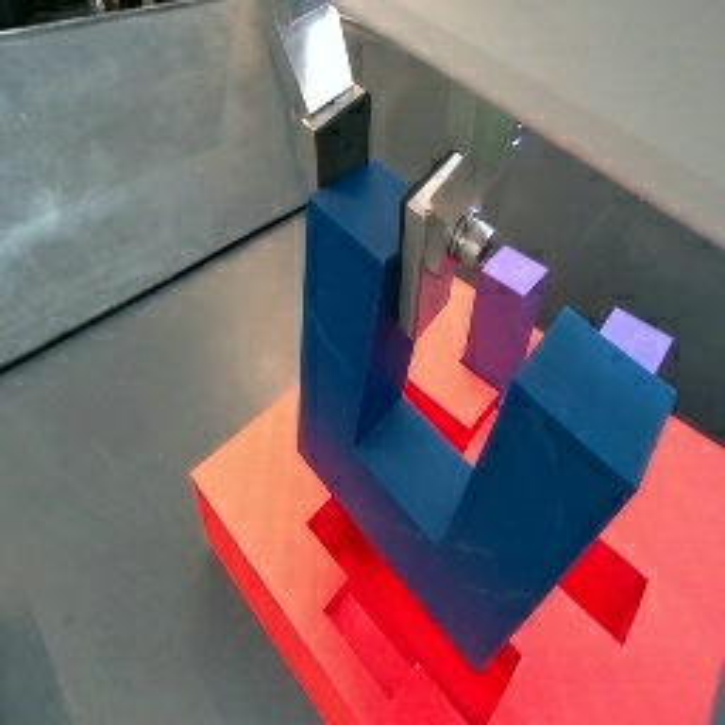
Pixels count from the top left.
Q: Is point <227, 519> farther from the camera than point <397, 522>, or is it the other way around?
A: point <227, 519>
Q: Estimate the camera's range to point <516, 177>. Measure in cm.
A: 38.5
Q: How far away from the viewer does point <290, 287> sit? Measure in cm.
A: 43.8
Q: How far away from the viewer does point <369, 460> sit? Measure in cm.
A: 16.2
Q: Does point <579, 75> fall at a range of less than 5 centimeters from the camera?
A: nope
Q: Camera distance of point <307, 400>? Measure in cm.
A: 17.3
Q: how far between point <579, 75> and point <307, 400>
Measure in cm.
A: 12.8
